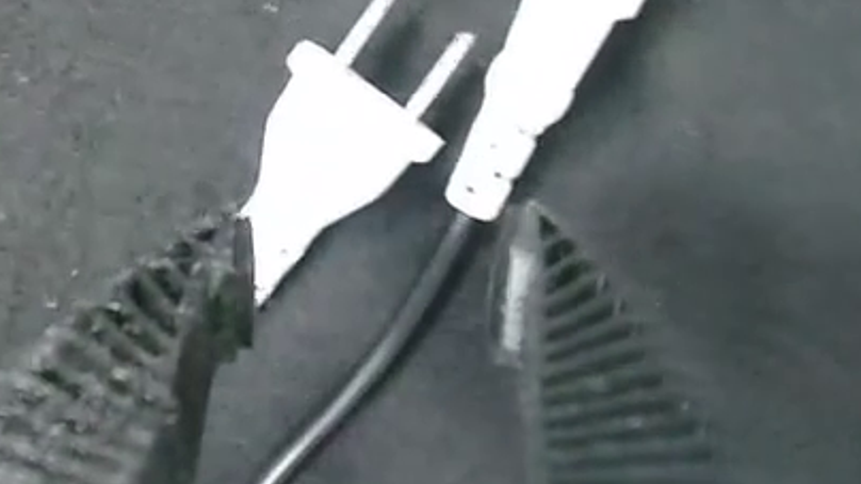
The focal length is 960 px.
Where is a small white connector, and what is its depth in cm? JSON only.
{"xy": [342, 139], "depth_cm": 13.7}
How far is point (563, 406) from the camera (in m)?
0.093
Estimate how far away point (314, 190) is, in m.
0.140
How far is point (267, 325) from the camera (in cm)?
14.7
